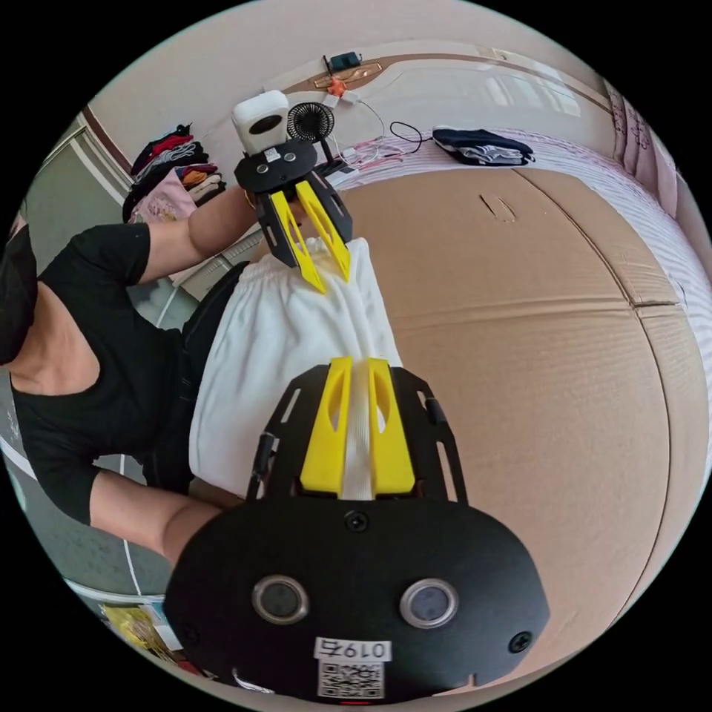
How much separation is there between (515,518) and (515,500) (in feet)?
0.072

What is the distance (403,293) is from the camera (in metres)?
0.314

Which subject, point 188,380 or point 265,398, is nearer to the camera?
point 265,398

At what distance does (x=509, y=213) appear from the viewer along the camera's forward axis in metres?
0.316

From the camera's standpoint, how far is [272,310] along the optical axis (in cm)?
32.3

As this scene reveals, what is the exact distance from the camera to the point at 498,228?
0.309 m

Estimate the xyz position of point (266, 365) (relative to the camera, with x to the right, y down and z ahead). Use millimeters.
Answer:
(-134, 4, 288)

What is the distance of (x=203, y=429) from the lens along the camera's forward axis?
0.954ft

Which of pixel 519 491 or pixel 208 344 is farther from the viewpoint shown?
pixel 208 344

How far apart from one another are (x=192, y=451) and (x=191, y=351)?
0.512 m

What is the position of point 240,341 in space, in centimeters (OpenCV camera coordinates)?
(-21.1, -3.8, 33.9)

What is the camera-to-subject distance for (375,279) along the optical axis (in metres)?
0.325

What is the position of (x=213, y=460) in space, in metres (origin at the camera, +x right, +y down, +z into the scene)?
(-0.239, 0.163, 0.271)

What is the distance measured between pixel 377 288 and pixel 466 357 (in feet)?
0.558

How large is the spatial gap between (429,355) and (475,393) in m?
0.076

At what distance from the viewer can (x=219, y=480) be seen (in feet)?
0.872

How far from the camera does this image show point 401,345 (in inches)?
10.99

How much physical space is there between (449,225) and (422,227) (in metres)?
0.058

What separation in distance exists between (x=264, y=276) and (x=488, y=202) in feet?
1.769

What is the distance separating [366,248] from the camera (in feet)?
1.164

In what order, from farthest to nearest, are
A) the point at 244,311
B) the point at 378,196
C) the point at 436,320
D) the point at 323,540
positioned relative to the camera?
1. the point at 378,196
2. the point at 244,311
3. the point at 436,320
4. the point at 323,540

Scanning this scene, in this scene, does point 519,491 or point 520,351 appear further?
point 520,351

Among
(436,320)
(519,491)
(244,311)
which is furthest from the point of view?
(244,311)
